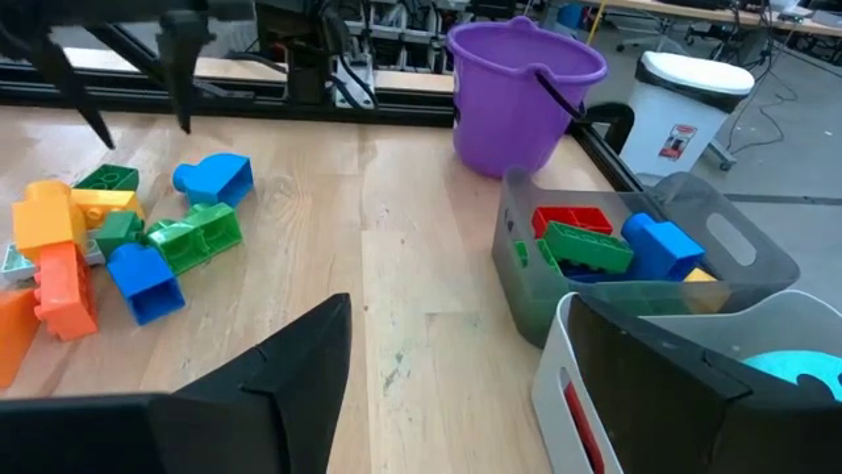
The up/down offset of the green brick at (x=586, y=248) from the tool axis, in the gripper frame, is 6.7 centimetres down.
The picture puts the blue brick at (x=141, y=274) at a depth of 28.4 centimetres.
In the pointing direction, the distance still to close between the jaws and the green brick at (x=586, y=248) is 21.4 centimetres.
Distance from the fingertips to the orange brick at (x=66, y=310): 27.9 centimetres.
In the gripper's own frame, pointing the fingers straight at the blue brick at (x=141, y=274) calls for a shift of 19.9 centimetres left and 6.6 centimetres down.
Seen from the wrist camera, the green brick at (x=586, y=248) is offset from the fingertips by 11.6 centimetres right.
